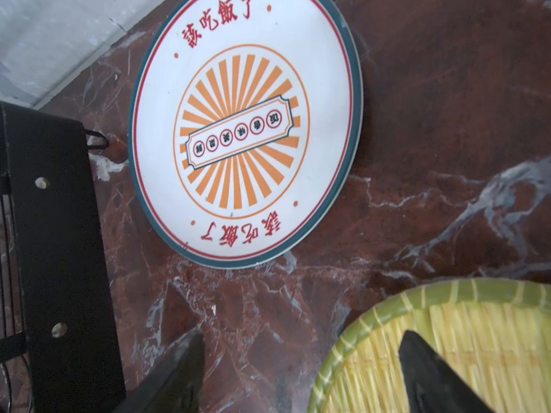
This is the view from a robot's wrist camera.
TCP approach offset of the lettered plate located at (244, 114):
0.122 m
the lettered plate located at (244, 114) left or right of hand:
Left
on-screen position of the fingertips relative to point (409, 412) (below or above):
Above
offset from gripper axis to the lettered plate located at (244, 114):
0.040 m left and 0.051 m up
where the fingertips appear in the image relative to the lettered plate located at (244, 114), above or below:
Below
